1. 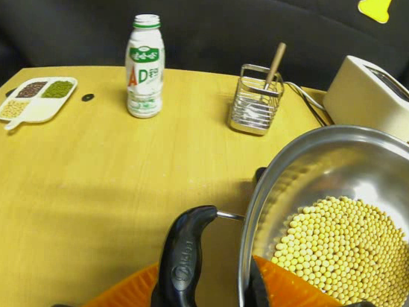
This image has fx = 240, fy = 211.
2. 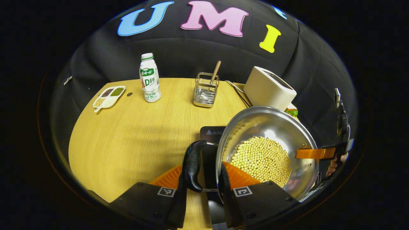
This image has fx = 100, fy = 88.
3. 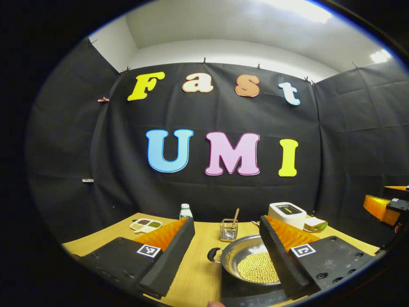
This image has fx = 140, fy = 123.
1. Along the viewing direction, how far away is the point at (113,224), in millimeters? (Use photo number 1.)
Estimated at 266 millimeters.
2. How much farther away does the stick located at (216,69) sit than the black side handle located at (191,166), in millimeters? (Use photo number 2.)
by 241 millimeters
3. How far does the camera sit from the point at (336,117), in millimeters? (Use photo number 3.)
652 millimeters, roughly.
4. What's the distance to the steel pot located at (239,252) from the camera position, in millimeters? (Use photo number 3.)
317 millimeters, roughly.
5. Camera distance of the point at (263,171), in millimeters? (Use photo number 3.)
That's 838 millimeters.
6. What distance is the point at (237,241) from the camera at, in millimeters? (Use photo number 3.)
About 334 millimeters from the camera.
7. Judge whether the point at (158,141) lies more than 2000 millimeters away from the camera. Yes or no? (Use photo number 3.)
no
